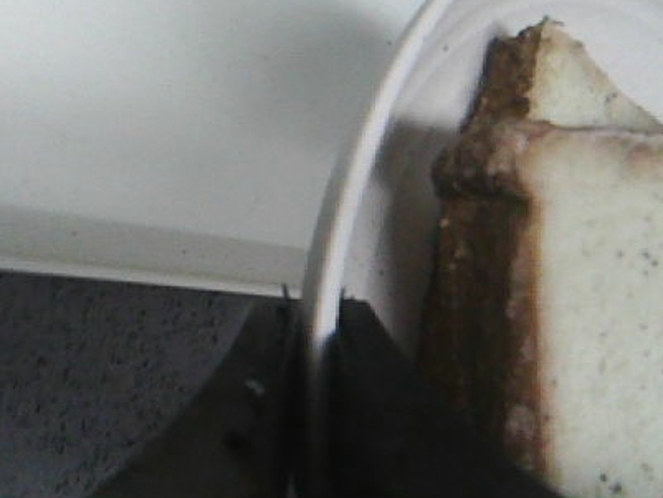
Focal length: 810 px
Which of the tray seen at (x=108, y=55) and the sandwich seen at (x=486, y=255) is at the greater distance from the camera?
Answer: the tray
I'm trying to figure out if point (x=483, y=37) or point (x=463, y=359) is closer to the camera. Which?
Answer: point (x=463, y=359)
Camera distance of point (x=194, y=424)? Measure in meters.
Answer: approximately 0.087 m
